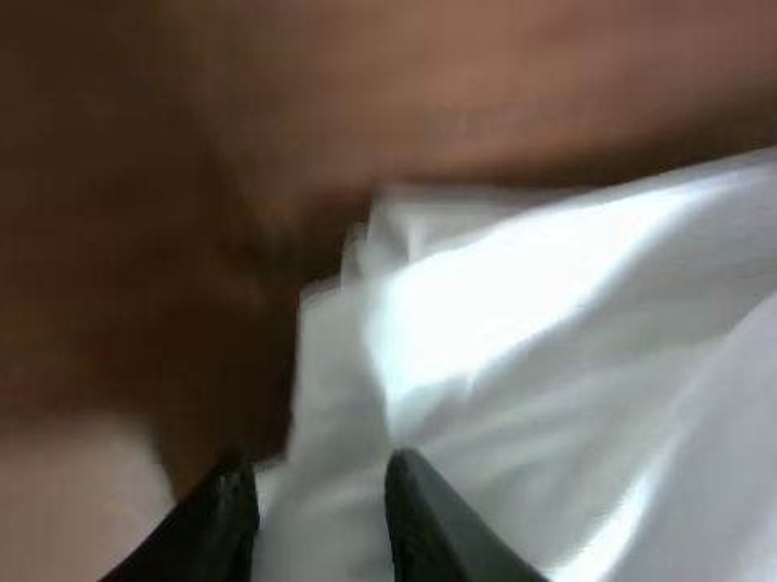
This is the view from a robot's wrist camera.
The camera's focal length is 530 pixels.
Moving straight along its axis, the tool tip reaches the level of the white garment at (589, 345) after 3.0 cm.
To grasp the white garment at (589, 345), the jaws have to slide right.
